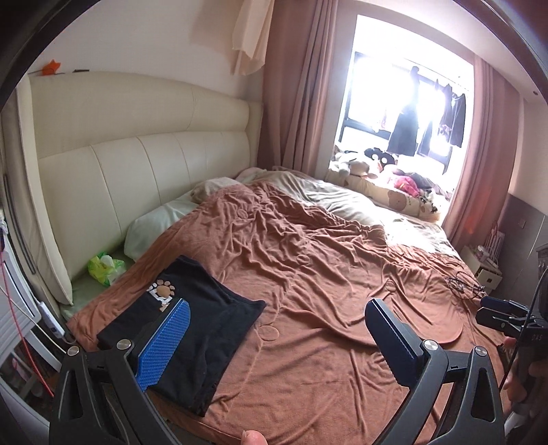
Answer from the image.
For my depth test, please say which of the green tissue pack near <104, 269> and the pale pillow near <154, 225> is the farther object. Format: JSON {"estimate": "pale pillow"}
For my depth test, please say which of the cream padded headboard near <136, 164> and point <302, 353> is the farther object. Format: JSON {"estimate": "cream padded headboard near <136, 164>"}
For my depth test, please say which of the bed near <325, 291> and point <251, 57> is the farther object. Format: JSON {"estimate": "point <251, 57>"}
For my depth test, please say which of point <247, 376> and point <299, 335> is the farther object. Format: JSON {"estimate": "point <299, 335>"}
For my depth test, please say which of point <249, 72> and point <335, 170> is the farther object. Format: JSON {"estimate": "point <335, 170>"}
